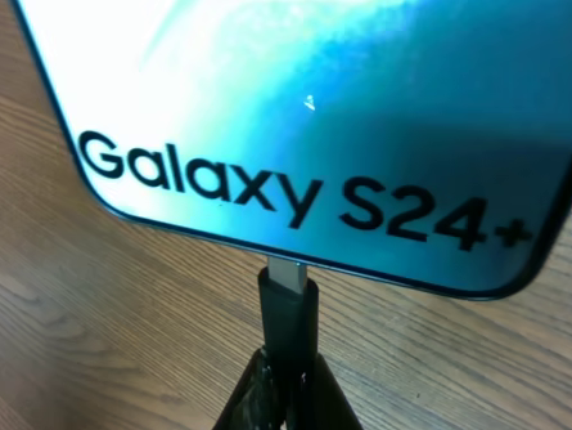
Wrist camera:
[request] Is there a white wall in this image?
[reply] nope
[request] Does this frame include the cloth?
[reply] nope
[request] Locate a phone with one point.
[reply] x=316, y=107
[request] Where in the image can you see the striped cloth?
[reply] This image doesn't seem to have a striped cloth in it.
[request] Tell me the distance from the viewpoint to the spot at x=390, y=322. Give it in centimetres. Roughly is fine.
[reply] roughly 25cm
